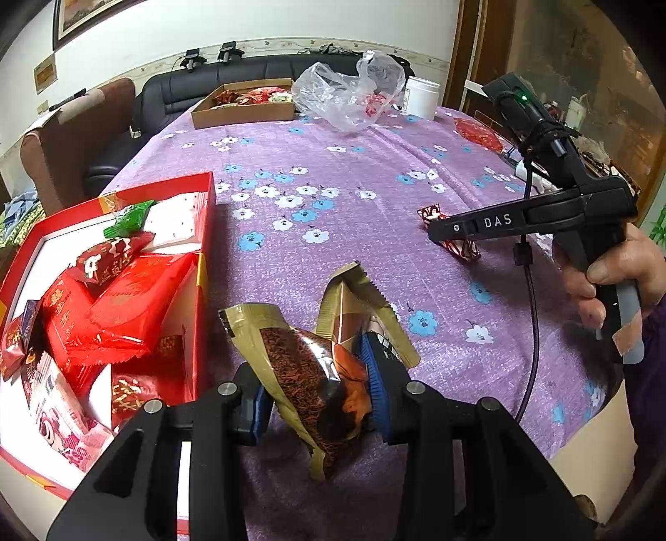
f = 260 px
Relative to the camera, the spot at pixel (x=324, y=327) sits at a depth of 10.8 cm.
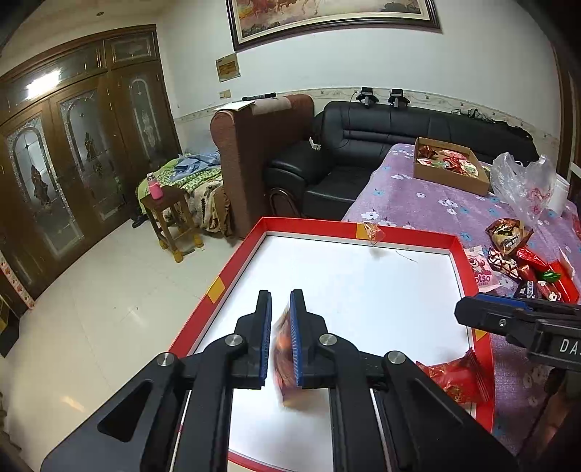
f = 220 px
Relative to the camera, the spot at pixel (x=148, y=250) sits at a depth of 167.2 cm.
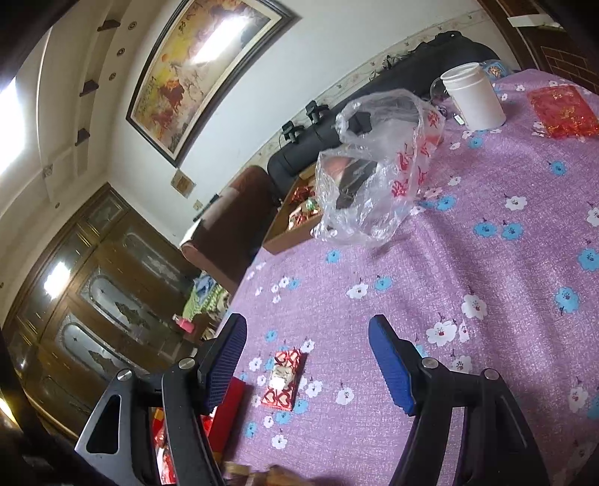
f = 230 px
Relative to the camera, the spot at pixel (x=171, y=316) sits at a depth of 262.9 cm.
